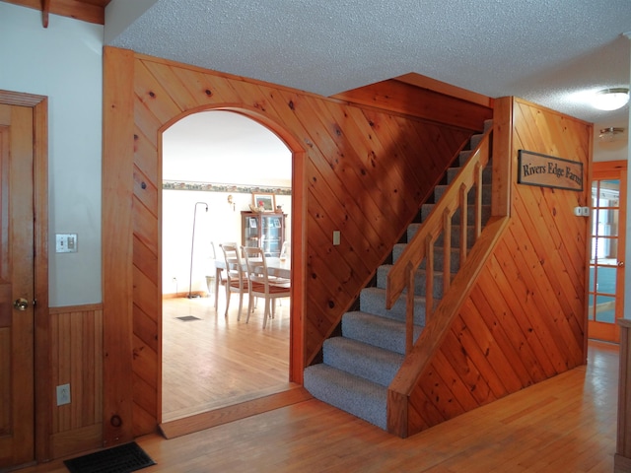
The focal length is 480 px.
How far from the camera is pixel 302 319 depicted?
3.70m

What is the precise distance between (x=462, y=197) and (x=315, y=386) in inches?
67.9

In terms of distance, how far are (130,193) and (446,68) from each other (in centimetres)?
208

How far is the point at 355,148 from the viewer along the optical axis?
3.98 meters

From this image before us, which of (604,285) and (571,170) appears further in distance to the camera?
(604,285)

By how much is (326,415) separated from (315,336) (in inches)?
26.4

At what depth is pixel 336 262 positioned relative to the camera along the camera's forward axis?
390 cm

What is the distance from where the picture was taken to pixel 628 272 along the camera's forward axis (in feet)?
8.36

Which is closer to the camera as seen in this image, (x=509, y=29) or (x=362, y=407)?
(x=509, y=29)

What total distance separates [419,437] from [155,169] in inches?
89.6

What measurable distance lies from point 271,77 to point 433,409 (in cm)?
243

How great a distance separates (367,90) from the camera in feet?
13.2

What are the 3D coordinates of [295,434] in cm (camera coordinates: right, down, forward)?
(-12, 121, 297)

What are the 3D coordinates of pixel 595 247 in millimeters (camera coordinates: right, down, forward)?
(3367, 137, 5836)

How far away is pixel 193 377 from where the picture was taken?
12.8 ft

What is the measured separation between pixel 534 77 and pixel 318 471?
2812 mm

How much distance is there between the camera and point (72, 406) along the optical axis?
8.79ft

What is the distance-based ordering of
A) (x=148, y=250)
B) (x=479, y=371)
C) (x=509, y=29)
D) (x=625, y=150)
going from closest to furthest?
(x=509, y=29), (x=148, y=250), (x=479, y=371), (x=625, y=150)

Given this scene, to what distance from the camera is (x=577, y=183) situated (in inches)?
175

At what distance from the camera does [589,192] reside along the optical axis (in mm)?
4602

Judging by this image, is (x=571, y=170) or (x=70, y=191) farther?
(x=571, y=170)

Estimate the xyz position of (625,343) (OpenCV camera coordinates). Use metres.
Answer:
(1.63, 0.56, 2.55)

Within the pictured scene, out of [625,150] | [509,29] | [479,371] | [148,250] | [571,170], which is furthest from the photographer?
[625,150]
